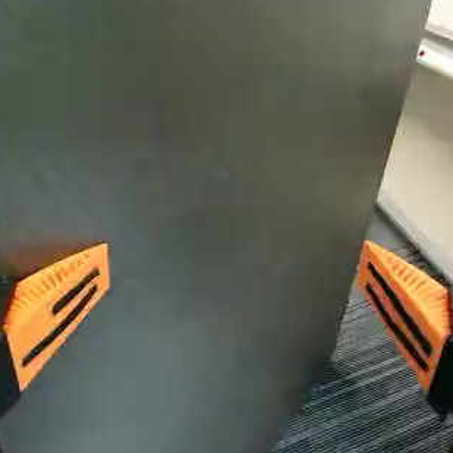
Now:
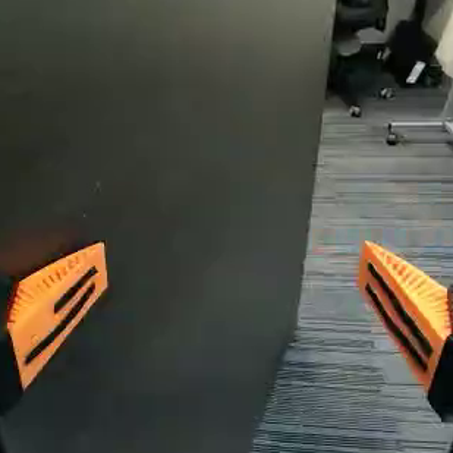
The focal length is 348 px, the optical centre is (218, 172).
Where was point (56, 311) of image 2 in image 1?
on the gripper
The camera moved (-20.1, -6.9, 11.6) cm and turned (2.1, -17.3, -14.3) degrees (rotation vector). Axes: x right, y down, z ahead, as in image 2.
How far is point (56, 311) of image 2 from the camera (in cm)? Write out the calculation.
Match in image 1: it moves with the camera, so can't triangulate
Depth ≈ 15.2 cm
